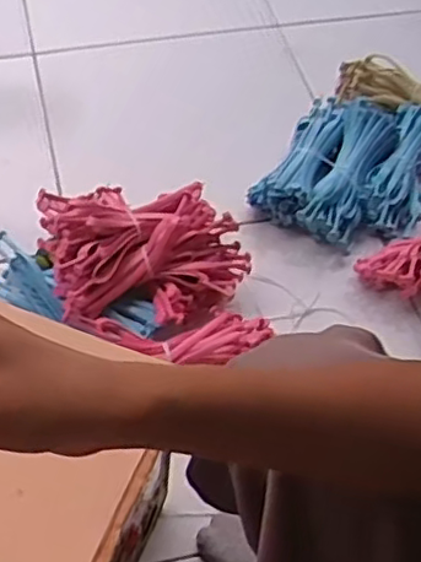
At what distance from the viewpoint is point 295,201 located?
92.3 centimetres

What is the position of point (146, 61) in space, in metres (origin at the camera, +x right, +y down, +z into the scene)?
(-0.102, -0.348, 1.203)

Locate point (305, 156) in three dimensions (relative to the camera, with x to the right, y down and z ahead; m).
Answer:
(0.118, -0.157, 0.963)

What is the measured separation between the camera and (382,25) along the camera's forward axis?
48.93 inches

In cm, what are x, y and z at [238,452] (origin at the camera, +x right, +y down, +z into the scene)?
(1.3, 7.7, 33.7)

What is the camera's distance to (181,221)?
0.848 meters

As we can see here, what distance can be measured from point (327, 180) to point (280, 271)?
0.126 m

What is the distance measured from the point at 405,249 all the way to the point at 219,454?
24.30 inches

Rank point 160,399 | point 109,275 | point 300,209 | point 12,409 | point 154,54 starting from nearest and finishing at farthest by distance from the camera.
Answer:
point 12,409
point 160,399
point 109,275
point 300,209
point 154,54

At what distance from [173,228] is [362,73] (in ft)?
1.334

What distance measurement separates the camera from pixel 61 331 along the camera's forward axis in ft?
1.885

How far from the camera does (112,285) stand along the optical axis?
0.830 m

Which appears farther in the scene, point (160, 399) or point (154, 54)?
point (154, 54)

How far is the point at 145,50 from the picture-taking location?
3.868 ft

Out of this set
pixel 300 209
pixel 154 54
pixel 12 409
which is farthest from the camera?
pixel 154 54

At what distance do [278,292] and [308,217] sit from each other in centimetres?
10.1

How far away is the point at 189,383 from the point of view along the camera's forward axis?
314 mm

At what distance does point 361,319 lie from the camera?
927 mm

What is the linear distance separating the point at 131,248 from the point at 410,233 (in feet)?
1.182

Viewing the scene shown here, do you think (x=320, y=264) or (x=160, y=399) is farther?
(x=320, y=264)

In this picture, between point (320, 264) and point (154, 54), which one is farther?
point (154, 54)

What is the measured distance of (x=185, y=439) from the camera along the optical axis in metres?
0.324

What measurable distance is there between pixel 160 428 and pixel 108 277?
52.8cm
